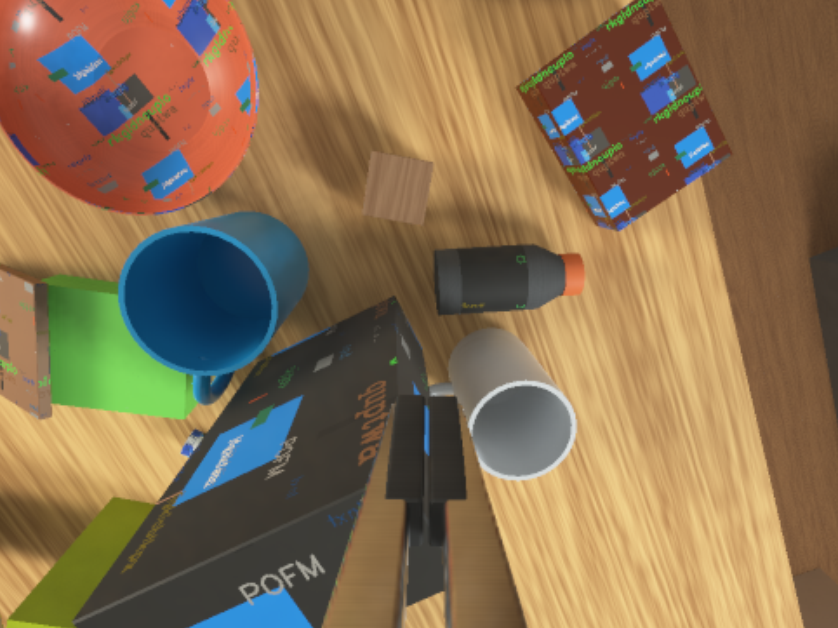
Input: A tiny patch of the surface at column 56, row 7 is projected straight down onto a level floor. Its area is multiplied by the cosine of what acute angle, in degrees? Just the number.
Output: 39
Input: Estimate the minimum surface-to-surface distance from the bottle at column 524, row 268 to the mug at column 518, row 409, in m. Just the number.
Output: 0.020
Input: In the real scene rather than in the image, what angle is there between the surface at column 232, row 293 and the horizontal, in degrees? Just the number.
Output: 0
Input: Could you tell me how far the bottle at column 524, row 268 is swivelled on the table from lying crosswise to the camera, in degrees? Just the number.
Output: 3
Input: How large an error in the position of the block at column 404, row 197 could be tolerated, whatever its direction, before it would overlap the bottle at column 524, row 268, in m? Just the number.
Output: 0.020
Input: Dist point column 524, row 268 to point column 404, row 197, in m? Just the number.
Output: 0.092
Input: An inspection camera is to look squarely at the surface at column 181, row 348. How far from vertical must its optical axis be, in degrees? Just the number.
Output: 90
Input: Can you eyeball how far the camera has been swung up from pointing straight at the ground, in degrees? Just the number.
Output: 15
